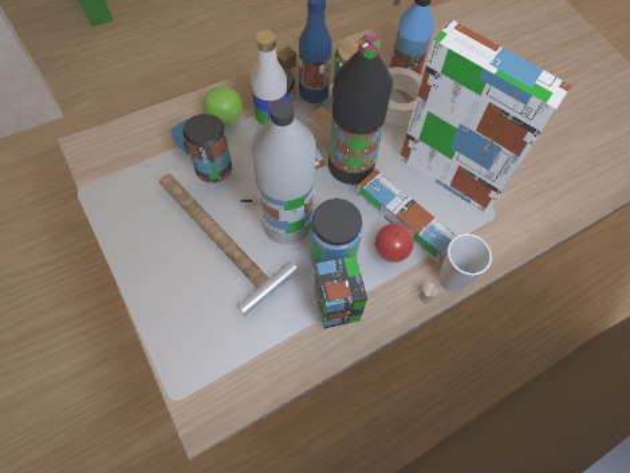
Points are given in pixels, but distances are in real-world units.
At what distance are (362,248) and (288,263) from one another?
0.133 m

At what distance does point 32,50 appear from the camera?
2.156m

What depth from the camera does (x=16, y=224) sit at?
6.023ft

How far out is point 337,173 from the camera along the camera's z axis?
0.965 meters

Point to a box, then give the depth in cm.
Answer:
[406, 215], 91.2 cm

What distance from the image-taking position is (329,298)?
0.768 metres

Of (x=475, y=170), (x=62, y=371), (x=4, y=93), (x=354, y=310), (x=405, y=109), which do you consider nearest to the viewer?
(x=354, y=310)

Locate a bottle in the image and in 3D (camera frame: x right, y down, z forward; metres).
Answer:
[284, 174], at (-0.039, -0.083, 0.721)

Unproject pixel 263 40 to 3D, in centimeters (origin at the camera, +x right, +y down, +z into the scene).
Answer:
(-7.8, -30.2, 81.8)

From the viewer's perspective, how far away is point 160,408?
5.247 feet

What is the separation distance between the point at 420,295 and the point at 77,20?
6.624 ft

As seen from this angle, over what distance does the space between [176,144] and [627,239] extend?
164.6 cm

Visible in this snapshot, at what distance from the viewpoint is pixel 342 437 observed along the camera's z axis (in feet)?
5.145

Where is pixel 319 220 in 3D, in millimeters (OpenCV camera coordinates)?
(9, -24, 795)

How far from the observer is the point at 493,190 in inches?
35.19

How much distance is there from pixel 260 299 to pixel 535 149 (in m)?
0.614

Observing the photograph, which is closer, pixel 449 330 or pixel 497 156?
pixel 497 156

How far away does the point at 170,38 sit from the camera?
7.239ft

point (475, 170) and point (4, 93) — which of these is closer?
point (475, 170)
